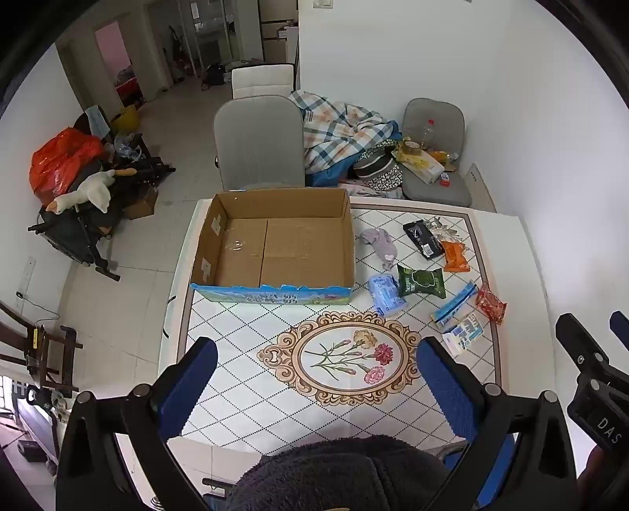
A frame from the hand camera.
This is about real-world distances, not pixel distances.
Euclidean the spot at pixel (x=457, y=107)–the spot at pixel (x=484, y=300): 111.3 centimetres
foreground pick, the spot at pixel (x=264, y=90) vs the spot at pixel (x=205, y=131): the spot at pixel (x=264, y=90)
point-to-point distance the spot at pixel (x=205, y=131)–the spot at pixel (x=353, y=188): 196.3 centimetres
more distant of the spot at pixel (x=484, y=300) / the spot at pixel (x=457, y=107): the spot at pixel (x=457, y=107)
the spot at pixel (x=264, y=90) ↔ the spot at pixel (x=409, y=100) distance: 84.0 centimetres
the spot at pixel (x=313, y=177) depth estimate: 111.7 centimetres
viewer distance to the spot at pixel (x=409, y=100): 100.3 centimetres
